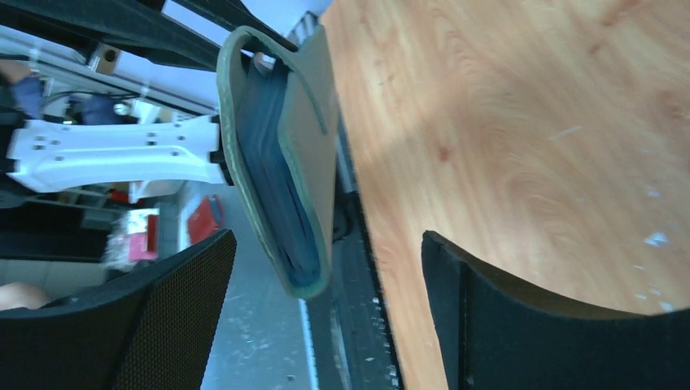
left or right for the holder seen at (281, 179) Hmm, left.
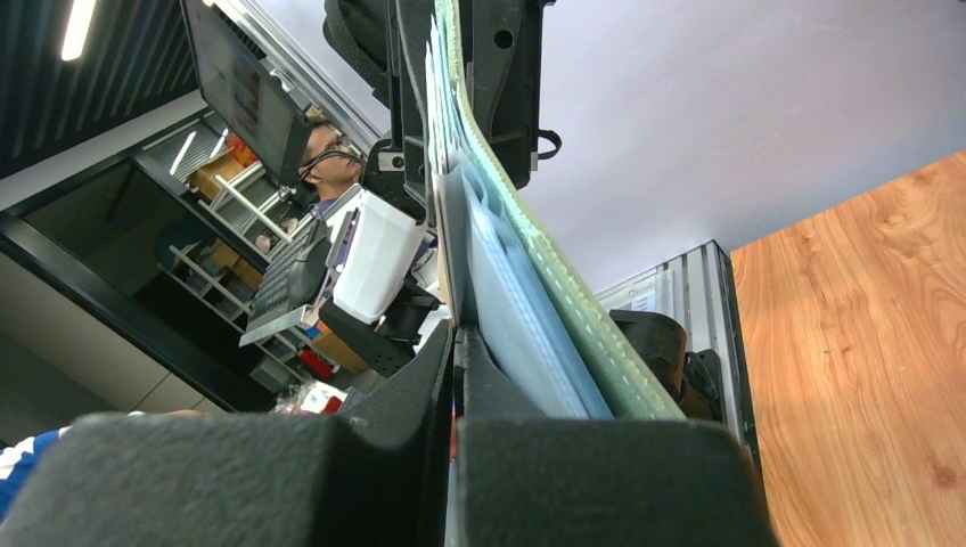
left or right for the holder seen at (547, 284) Hmm, right.
